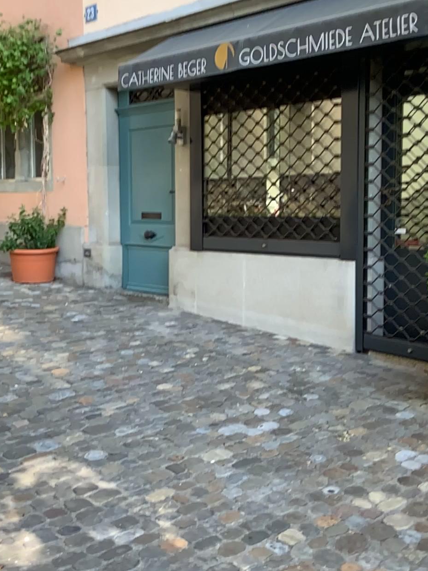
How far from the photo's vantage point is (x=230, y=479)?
313cm

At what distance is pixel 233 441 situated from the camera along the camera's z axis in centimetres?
356

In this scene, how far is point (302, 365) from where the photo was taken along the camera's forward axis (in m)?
4.94

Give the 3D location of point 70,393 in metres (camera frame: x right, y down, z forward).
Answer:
(-0.82, 0.61, 4.21)

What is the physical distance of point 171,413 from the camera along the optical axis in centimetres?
392

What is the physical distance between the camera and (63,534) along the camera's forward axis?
104 inches

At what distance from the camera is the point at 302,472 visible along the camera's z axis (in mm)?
3229

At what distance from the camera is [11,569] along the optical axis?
2.42 metres

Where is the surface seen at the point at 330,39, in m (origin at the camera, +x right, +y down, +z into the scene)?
(0.71, -1.49, 4.41)

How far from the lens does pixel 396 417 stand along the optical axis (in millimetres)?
3939

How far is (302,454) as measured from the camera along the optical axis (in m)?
3.42

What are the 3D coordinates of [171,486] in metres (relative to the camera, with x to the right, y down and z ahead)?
(-0.18, 0.82, 3.05)
